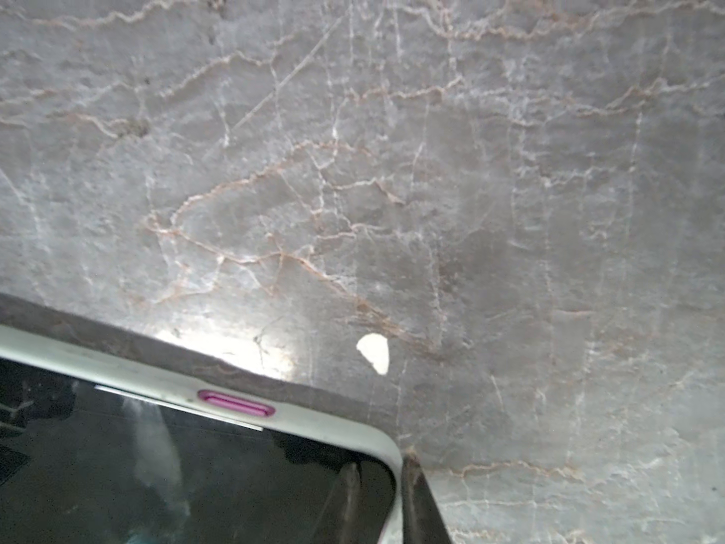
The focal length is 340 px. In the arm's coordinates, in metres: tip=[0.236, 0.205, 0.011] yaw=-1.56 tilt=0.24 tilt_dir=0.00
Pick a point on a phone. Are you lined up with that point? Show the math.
Phone: at (84, 475)
Going straight down, the gripper lands at: (376, 473)
Offset right in the picture: about -0.081 m
Offset up in the picture: about 0.002 m
Picture right, in the arm's axes = (cos(yaw), sin(yaw)) = (cos(-1.56), sin(-1.56)) = (0.011, -1.000)
Picture up, in the arm's axes = (-sin(yaw), cos(yaw)) = (1.000, 0.011)
Move = offset right * picture right + offset up * picture up = -0.081 * (0.011, -1.000) + 0.002 * (1.000, 0.011) = (0.001, 0.081) m
Target = tip + move = (0.236, 0.205) + (0.001, 0.081) = (0.237, 0.286) m
Distance to move = sqrt(0.001^2 + 0.081^2) = 0.081 m
Lined up (within 0.02 m)? 0.081 >= 0.02, so no
